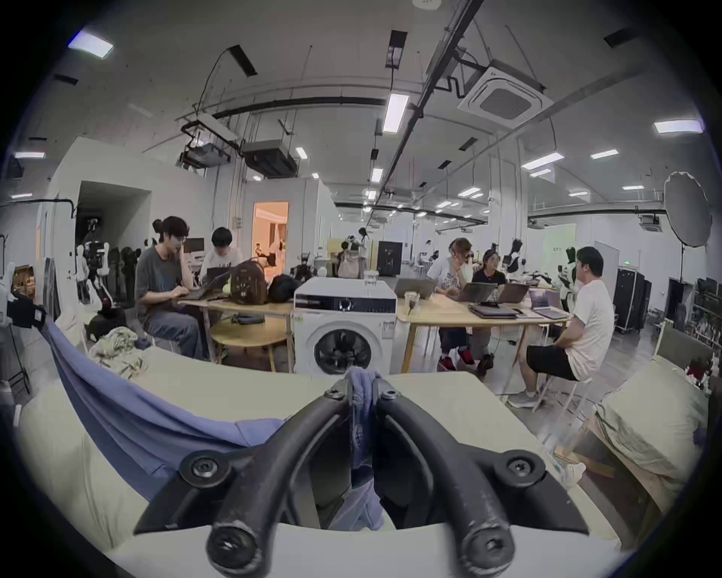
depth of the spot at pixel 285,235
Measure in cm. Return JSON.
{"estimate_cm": 580.6}

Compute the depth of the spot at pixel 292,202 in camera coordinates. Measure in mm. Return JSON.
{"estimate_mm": 5618}

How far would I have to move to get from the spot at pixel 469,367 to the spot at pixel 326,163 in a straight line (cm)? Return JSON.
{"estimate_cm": 794.5}

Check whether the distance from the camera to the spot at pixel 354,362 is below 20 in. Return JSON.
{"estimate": false}

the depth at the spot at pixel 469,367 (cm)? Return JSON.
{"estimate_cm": 187.1}

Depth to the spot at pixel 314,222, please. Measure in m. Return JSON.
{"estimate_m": 5.787}

